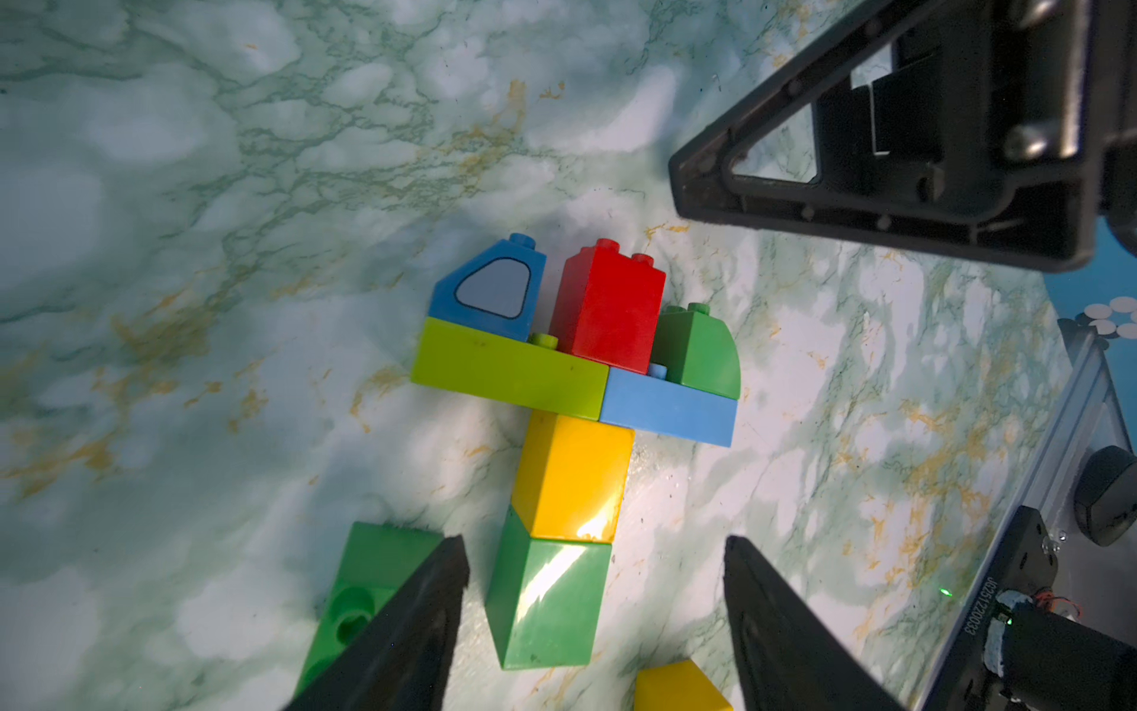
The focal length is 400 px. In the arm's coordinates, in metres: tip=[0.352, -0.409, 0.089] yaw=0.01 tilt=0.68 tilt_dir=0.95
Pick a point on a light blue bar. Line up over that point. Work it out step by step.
Light blue bar: pixel (670, 409)
Where the gripper would land: (525, 497)
Gap right in the image ≈ 0.057 m
Gap up in the image ≈ 0.026 m
Image right, in the arm's axes = (cos(yaw), sin(yaw)) = (cos(0.01), sin(0.01)) = (1.000, 0.010)
Image up, in the arm's axes = (-sin(yaw), cos(yaw)) = (-0.010, 1.000)
Move = gap right × image right + gap up × image up = 0.057 × (1.000, 0.010) + 0.026 × (-0.010, 1.000) = (0.057, 0.027) m
New position = tip + move = (0.352, -0.409) + (0.057, 0.027) = (0.409, -0.382) m
Length of the move = √(0.057² + 0.027²) = 0.063 m
Lined up to begin with (within 0.02 m)? 0.063 ≥ 0.02, so no
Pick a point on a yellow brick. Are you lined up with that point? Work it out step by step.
Yellow brick: pixel (571, 478)
Where the gripper would land: (525, 497)
Gap right in the image ≈ 0.015 m
Gap up in the image ≈ 0.006 m
Image right, in the arm's axes = (cos(yaw), sin(yaw)) = (cos(0.01), sin(0.01)) = (1.000, 0.010)
Image up, in the arm's axes = (-sin(yaw), cos(yaw)) = (-0.010, 1.000)
Move = gap right × image right + gap up × image up = 0.015 × (1.000, 0.010) + 0.006 × (-0.010, 1.000) = (0.015, 0.006) m
New position = tip + move = (0.352, -0.409) + (0.015, 0.006) = (0.367, -0.403) m
Length of the move = √(0.015² + 0.006²) = 0.016 m
Lined up (within 0.02 m)? 0.016 < 0.02, so yes
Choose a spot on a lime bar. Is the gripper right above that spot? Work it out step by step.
Lime bar: pixel (505, 370)
Where the gripper would land: (525, 497)
Gap right in the image ≈ -0.010 m
Gap up in the image ≈ 0.042 m
Image right, in the arm's axes = (cos(yaw), sin(yaw)) = (cos(0.01), sin(0.01)) = (1.000, 0.010)
Image up, in the arm's axes = (-sin(yaw), cos(yaw)) = (-0.010, 1.000)
Move = gap right × image right + gap up × image up = -0.010 × (1.000, 0.010) + 0.042 × (-0.010, 1.000) = (-0.010, 0.042) m
New position = tip + move = (0.352, -0.409) + (-0.010, 0.042) = (0.342, -0.367) m
Length of the move = √((-0.010)² + 0.042²) = 0.043 m
Lined up (within 0.02 m)? 0.043 ≥ 0.02, so no
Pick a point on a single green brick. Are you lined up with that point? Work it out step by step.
Single green brick: pixel (370, 590)
Where the gripper would land: (525, 497)
Gap right in the image ≈ -0.047 m
Gap up in the image ≈ -0.012 m
Image right, in the arm's axes = (cos(yaw), sin(yaw)) = (cos(0.01), sin(0.01)) = (1.000, 0.010)
Image up, in the arm's axes = (-sin(yaw), cos(yaw)) = (-0.010, 1.000)
Move = gap right × image right + gap up × image up = -0.047 × (1.000, 0.010) + (-0.012) × (-0.010, 1.000) = (-0.047, -0.012) m
New position = tip + move = (0.352, -0.409) + (-0.047, -0.012) = (0.305, -0.421) m
Length of the move = √((-0.047)² + (-0.012)²) = 0.049 m
Lined up (within 0.02 m)? 0.049 ≥ 0.02, so no
